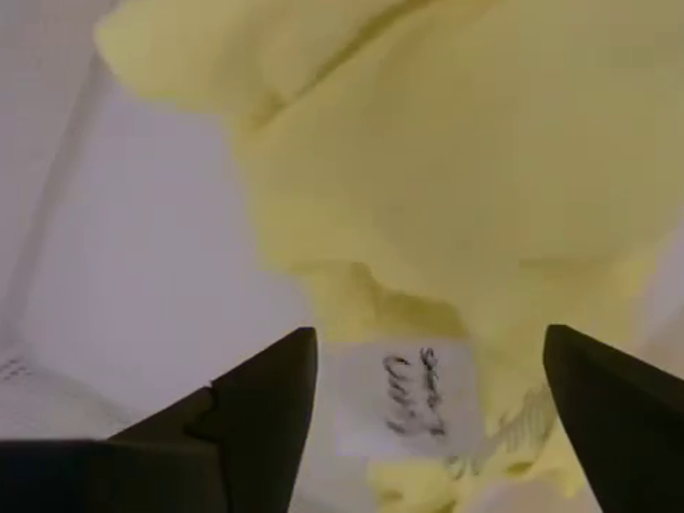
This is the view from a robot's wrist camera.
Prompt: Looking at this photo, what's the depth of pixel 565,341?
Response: 9.2cm

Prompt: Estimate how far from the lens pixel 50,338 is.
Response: 22.9cm

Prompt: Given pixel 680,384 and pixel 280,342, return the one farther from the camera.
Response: pixel 280,342

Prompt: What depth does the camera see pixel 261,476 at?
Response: 7.3cm

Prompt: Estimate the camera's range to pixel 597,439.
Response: 7.9cm

